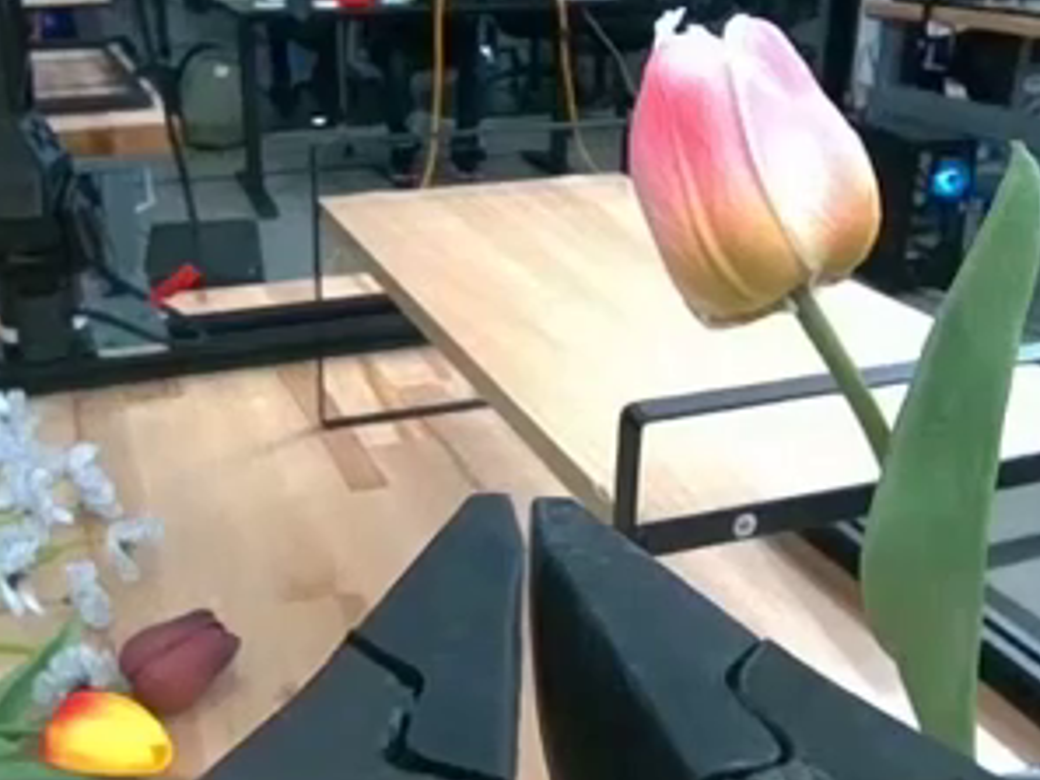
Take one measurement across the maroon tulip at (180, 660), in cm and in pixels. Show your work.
Actual size: about 3.7 cm
Edges: (144, 629), (213, 688)
Size in the image = sqrt((213 - 144)^2 + (688 - 629)^2) = 91 px
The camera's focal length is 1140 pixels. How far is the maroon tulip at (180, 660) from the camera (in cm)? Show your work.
Distance from the camera = focal length * actual size / size in the image = 1140 * 3.7 / 91 = 46.4 cm
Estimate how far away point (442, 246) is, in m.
0.570
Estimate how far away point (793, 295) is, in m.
0.186
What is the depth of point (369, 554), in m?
0.575
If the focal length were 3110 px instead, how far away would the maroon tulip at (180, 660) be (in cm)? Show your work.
Distance from the camera = focal length * actual size / size in the image = 3110 * 3.7 / 91 = 126.5 cm
